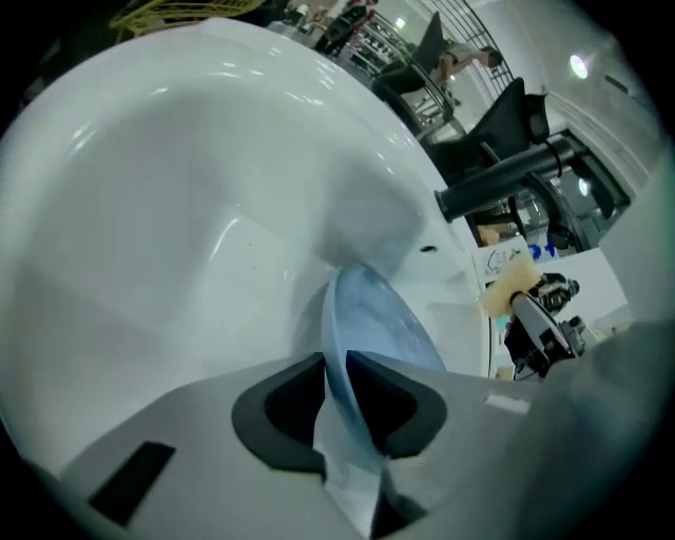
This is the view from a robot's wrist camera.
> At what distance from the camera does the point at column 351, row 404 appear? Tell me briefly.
Somewhere near 7.4 centimeters.
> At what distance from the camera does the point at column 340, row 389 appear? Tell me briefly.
Somewhere near 8.3 centimeters.
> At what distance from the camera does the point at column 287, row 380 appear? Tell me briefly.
Somewhere near 6.7 centimeters.
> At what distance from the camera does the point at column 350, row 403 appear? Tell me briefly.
Somewhere near 7.4 centimeters.
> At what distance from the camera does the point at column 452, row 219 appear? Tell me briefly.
Somewhere near 17.1 centimeters.
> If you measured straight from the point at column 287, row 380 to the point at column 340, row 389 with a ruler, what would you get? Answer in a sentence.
It comes to 3.5 centimeters.
